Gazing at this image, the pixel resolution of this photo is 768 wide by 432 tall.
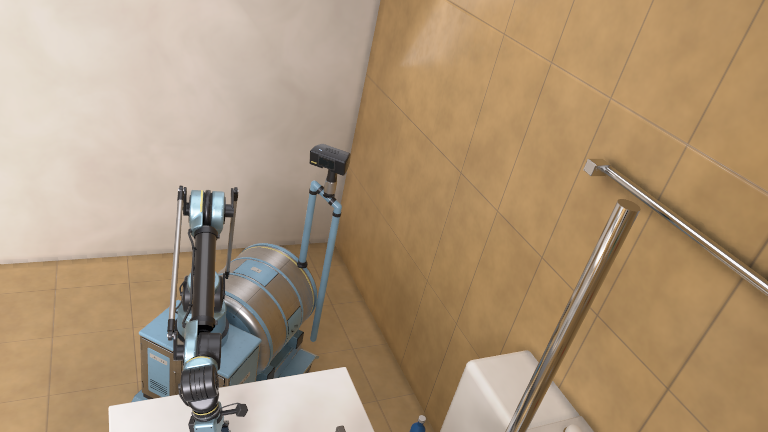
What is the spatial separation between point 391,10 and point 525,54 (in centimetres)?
115.9

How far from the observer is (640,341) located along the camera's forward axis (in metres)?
1.684

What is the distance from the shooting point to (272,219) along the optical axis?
12.047ft

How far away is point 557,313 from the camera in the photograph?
6.540 feet

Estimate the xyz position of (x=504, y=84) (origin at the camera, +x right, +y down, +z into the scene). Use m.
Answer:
(0.457, -0.498, 2.201)

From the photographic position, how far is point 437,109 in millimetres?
2651

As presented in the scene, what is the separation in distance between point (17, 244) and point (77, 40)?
47.06 inches

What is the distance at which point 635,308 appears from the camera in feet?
5.560

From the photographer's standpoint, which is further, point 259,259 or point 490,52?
point 259,259

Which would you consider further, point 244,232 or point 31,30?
point 244,232

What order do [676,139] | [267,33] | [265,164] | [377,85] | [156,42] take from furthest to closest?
[265,164] > [377,85] > [267,33] > [156,42] > [676,139]

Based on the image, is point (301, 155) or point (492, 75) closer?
point (492, 75)

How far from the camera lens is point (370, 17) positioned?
3.170m

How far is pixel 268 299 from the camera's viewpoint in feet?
7.826

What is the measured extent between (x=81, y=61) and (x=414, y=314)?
6.608ft

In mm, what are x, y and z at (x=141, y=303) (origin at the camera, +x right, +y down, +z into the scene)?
(-1303, 470, 3121)

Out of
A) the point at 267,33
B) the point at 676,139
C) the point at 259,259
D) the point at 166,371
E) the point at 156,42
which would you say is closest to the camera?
the point at 676,139

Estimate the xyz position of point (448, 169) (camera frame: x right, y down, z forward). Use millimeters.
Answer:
(287, -207, 2589)

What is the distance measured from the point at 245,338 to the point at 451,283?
0.930 meters

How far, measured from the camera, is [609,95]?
1747 millimetres

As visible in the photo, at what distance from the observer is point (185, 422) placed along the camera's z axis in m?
1.596

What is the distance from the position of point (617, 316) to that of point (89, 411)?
2195 mm

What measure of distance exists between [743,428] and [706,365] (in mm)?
162
